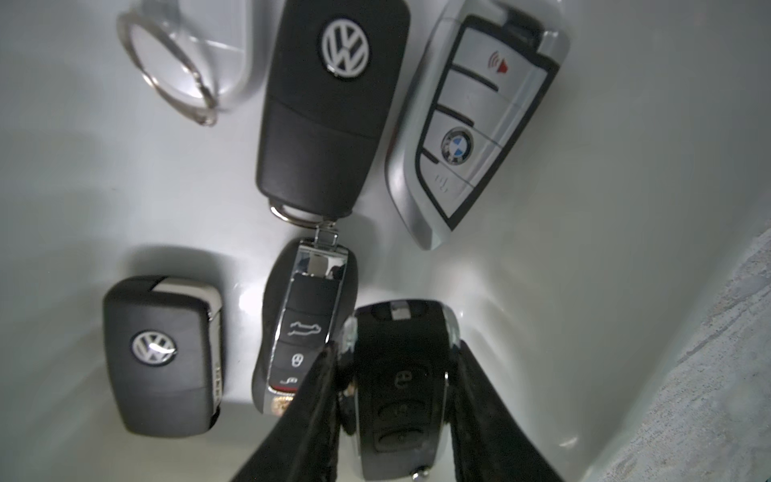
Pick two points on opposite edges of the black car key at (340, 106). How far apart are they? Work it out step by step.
True size ~ 3.4 cm
Endpoints: (267, 90), (386, 116)
Size in pixels = sqrt((386 - 267)**2 + (116 - 90)**2) = 122 px
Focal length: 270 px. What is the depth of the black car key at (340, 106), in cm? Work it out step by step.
Depth = focal length * true size / size in pixels = 270 * 3.4 / 122 = 7.5 cm
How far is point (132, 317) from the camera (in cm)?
9.0
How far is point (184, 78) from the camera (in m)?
0.082
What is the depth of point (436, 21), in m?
0.092
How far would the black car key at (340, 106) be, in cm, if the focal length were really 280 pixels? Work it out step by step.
Depth = focal length * true size / size in pixels = 280 * 3.4 / 122 = 7.8 cm
